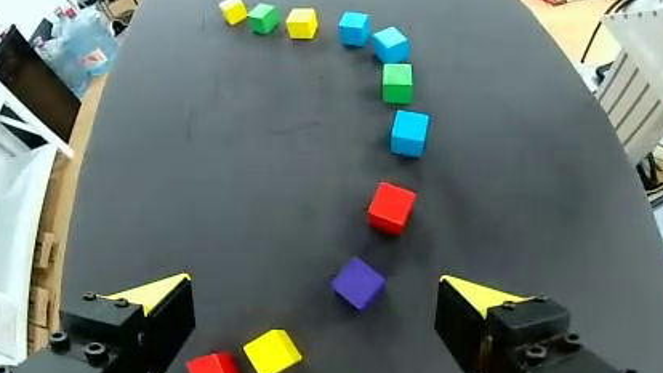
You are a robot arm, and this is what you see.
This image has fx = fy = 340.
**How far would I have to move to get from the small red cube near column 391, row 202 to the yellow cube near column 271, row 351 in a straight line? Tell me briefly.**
roughly 15.0 cm

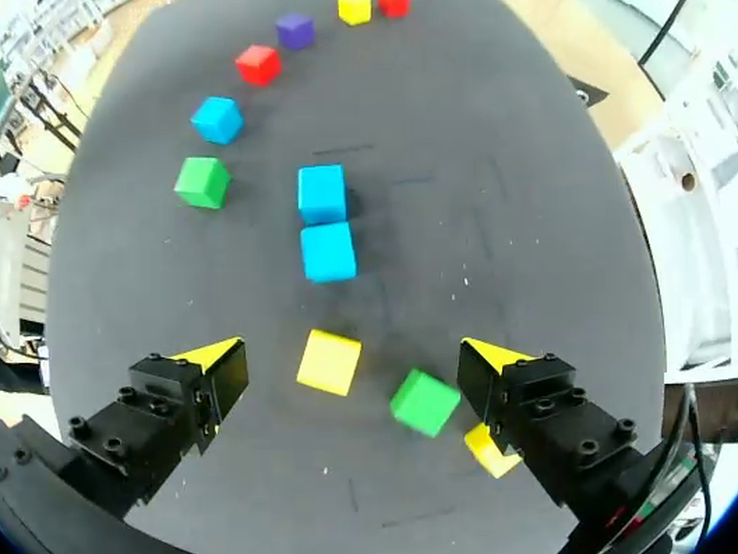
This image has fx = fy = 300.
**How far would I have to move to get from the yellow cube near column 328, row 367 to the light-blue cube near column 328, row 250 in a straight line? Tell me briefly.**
roughly 6.9 cm

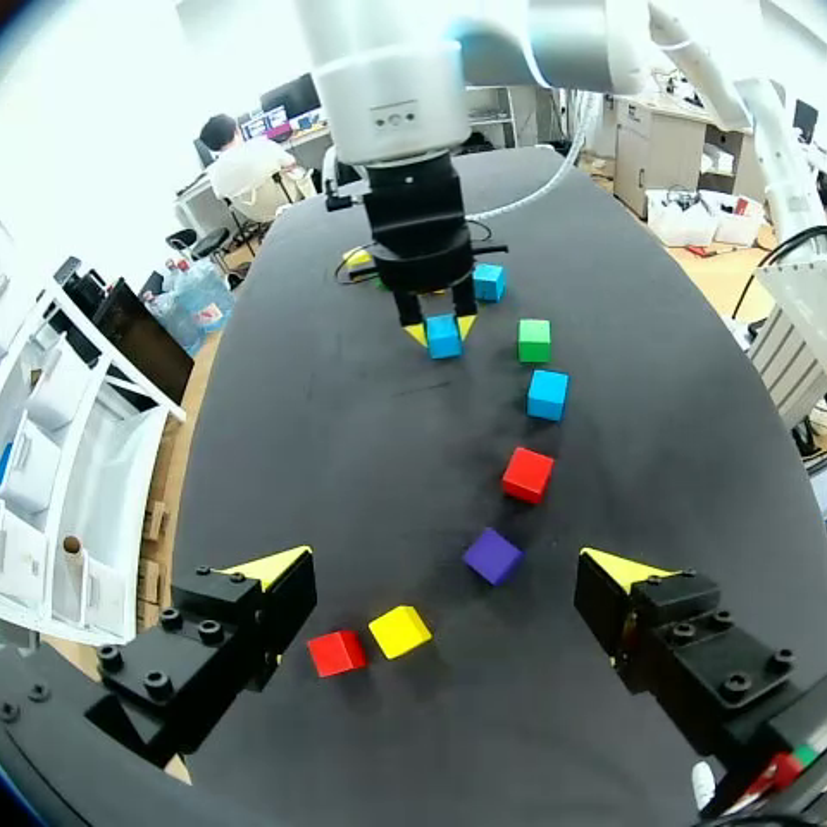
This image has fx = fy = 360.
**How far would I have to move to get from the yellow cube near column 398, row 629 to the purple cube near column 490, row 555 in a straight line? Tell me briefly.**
roughly 8.3 cm

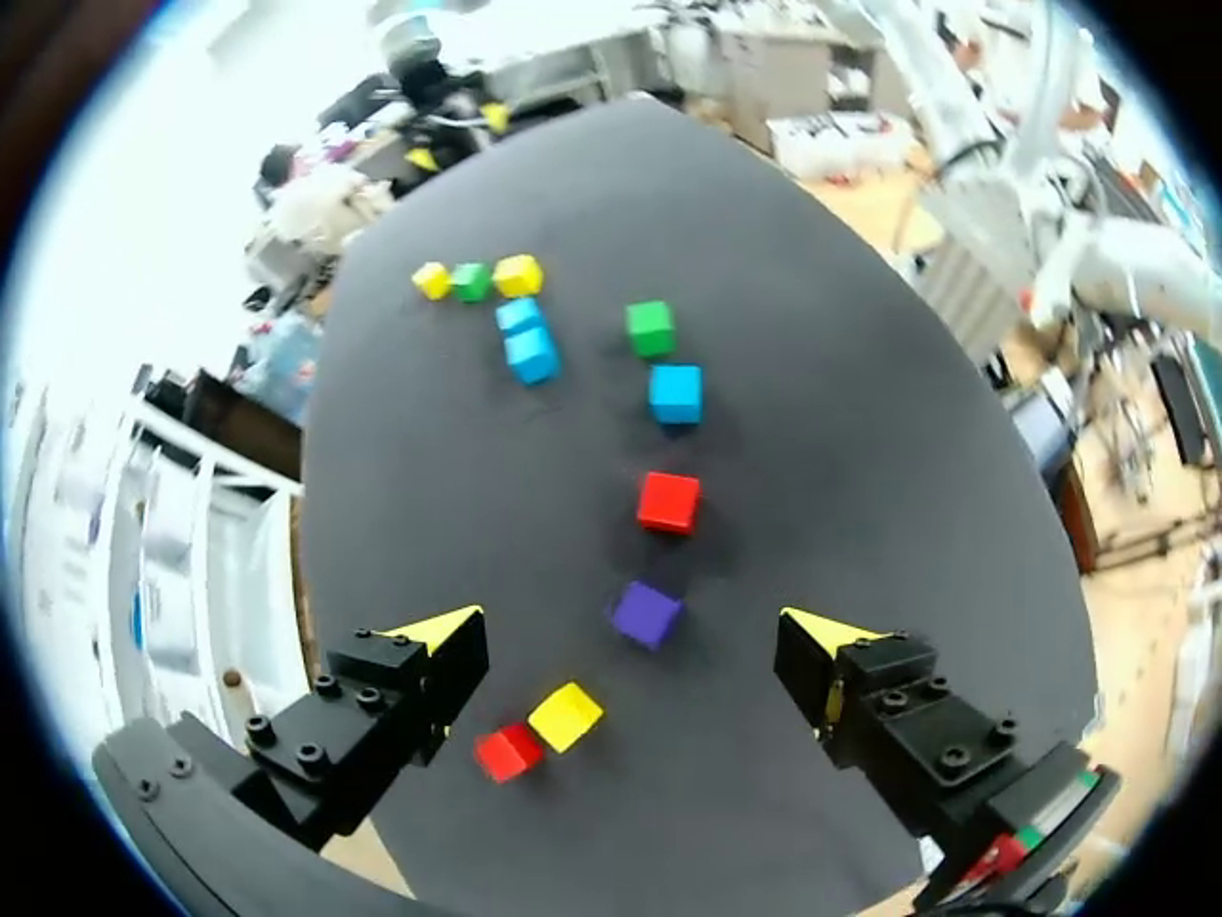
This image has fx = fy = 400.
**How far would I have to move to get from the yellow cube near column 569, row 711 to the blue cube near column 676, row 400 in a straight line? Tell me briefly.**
roughly 20.7 cm

